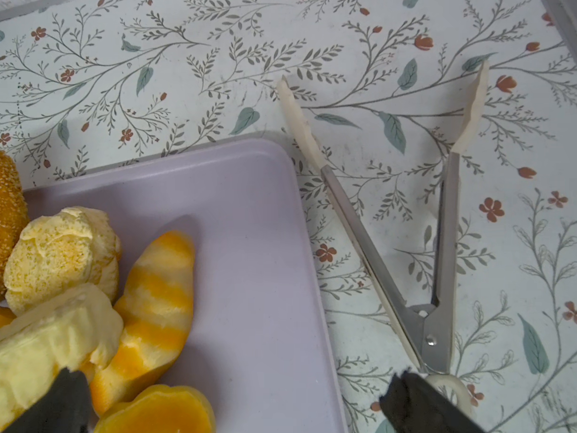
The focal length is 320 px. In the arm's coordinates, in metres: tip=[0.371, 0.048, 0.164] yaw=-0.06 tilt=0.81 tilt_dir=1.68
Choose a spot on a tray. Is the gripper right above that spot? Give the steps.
Tray: pixel (256, 359)
Going straight down, the gripper lands at: (277, 353)
Error right in the image: about -0.017 m
Error up in the image: about -0.004 m
Image right, in the arm's axes = (cos(yaw), sin(yaw)) = (cos(-0.06), sin(-0.06)) = (0.998, -0.060)
Image up, in the arm's axes = (-sin(yaw), cos(yaw)) = (0.060, 0.998)
Move = error right * image right + error up * image up = -0.017 * (0.998, -0.060) + (-0.004) * (0.060, 0.998) = (-0.017, -0.003) m
Target = tip + move = (0.371, 0.048) + (-0.017, -0.003) = (0.354, 0.045) m
Distance to move = sqrt((-0.017)^2 + (-0.003)^2) = 0.017 m
Lined up (within 0.02 m)? 0.017 < 0.02, so yes
